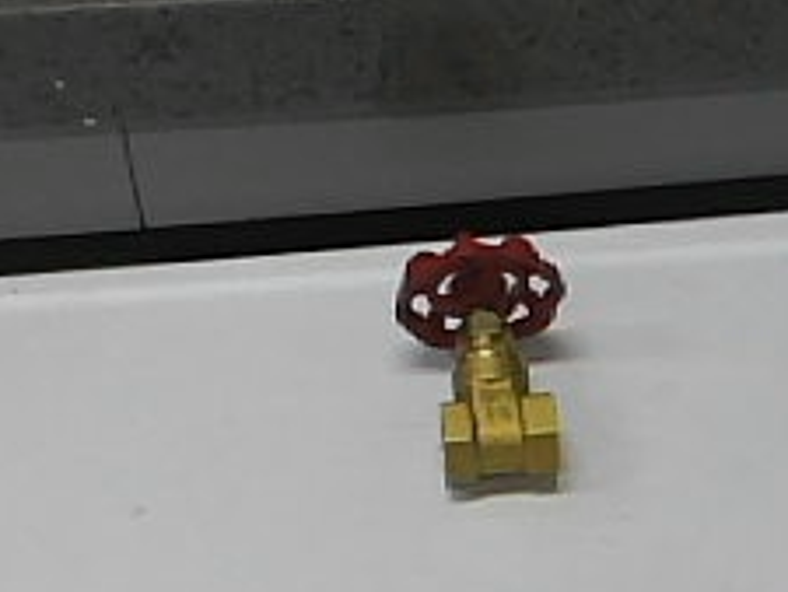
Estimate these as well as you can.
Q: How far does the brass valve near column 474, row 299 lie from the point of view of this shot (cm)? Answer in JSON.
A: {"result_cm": 52.3}
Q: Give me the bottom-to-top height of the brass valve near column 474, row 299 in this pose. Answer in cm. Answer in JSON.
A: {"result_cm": 3.8}
